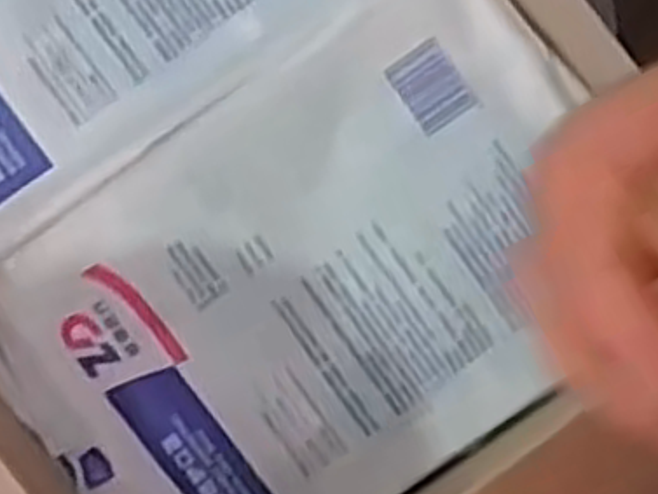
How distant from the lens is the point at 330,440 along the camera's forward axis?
372 mm

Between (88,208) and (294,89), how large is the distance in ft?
0.23

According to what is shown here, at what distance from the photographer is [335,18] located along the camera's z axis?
36.8cm

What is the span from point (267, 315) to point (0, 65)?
108 millimetres

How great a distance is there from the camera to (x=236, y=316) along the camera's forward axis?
36.9cm

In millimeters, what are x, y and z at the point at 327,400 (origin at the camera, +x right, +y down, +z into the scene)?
(0, 46, 371)

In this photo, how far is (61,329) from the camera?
0.37m

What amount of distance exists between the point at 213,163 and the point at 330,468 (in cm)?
9.8

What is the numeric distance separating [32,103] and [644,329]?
232mm

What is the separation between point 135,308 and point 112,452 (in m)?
0.04

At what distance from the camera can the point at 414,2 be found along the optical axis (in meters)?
0.37

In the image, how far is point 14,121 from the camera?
36.7cm

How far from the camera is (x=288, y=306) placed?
1.214ft

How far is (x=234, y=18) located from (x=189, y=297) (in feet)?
0.28

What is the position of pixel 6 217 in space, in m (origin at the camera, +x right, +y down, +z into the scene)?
(-0.093, -0.009, 0.361)

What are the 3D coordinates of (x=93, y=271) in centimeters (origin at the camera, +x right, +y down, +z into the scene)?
(-6.9, 0.7, 36.7)

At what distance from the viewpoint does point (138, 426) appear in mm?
372

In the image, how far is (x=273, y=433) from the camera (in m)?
0.37
